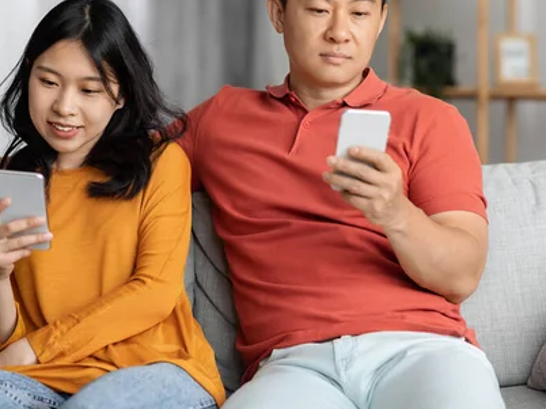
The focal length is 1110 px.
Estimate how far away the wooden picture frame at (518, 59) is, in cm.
415.2
